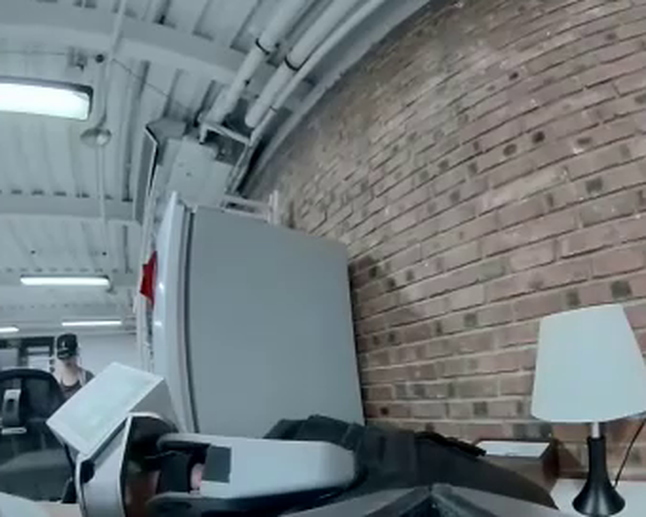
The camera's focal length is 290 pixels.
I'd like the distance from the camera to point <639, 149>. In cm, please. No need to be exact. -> About 38 centimetres.
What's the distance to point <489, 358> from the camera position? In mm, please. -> About 579 millimetres.
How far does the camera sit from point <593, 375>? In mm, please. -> About 251 millimetres.
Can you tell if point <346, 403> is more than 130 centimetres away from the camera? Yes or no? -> No.
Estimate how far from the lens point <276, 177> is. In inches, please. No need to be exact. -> About 79 inches.
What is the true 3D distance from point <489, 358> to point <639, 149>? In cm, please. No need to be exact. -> About 60 centimetres.
